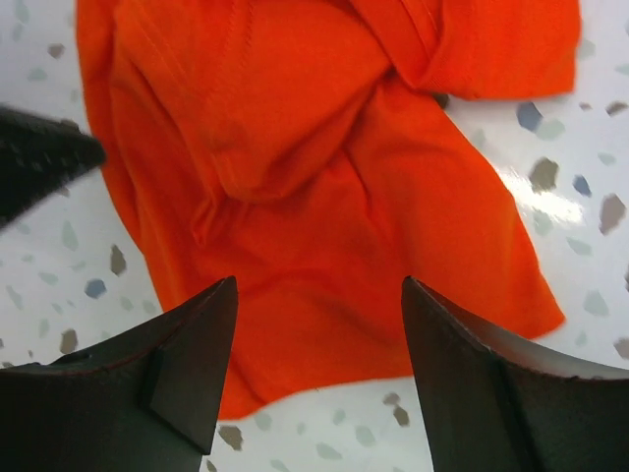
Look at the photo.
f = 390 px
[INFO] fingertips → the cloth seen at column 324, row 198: 7.7 cm
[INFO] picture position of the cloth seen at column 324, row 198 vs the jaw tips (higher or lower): higher
